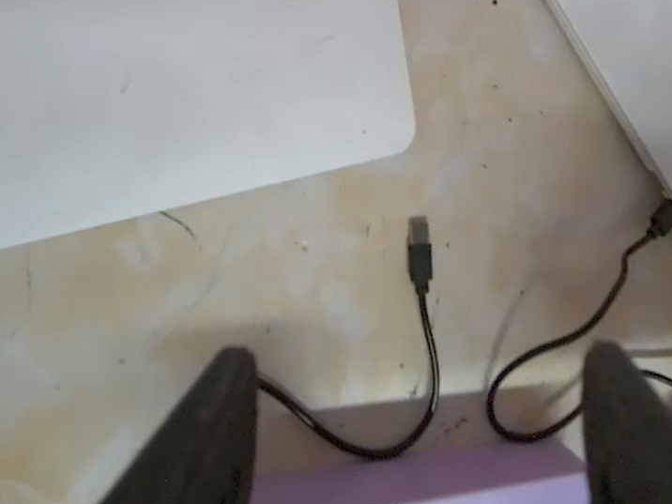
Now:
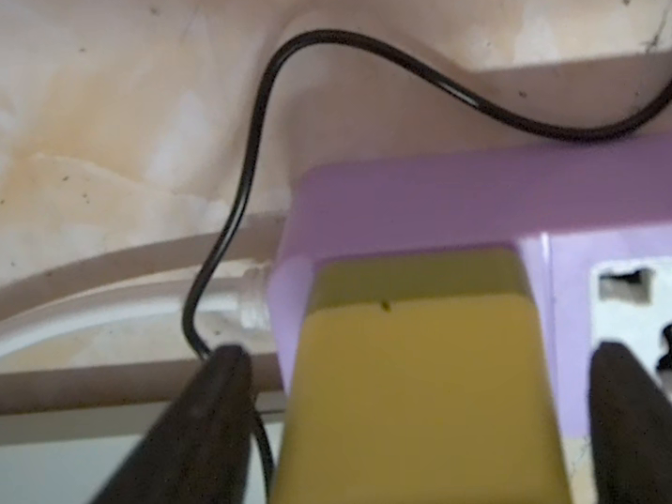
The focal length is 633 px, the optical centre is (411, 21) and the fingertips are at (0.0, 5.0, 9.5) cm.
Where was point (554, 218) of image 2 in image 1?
[363, 503]
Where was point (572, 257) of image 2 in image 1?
out of view
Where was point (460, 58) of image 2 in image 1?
[308, 400]
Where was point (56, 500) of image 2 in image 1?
out of view
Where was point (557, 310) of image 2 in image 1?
out of view
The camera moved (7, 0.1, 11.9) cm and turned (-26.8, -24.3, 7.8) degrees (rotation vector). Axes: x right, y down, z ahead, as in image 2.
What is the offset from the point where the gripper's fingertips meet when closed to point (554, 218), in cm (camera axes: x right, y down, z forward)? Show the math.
Match in image 1: (363, 503)
Lens distortion: small
With the camera's turn undone = (363, 503) rotated by (26.8, 24.3, -7.8) degrees = (667, 138)
Disparity in x = 667 - 554 = 113 px
Pixels from centre = 667 - 411 = 256 px
Depth = (focal length * move right - pixels from centre * move ahead) / disparity = (633 * 7 - 256 * 11.9) / 113 = (4431 - 3046.4) / 113 = 1384.6 / 113 = 12.3 cm
Right of the camera ≈ 2.7 cm
Down from the camera ≈ 3.5 cm
Offset = (right, down, depth) - fingertips = (2.7, 3.5, 12.3) - (0.0, 5.0, 9.5) = (2.7, -1.5, 2.8) cm
Between the fingers? no
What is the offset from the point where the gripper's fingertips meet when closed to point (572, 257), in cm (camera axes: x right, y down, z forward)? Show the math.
Match in image 1: out of view, so can't triangulate
Depth ≈ 12.2 cm
Right of the camera ≈ 3.1 cm
Down from the camera ≈ 4.3 cm
Offset = (right, down, depth) - fingertips = (3.1, 4.3, 12.2) - (0.0, 5.0, 9.5) = (3.1, -0.7, 2.7) cm
Between the fingers? no
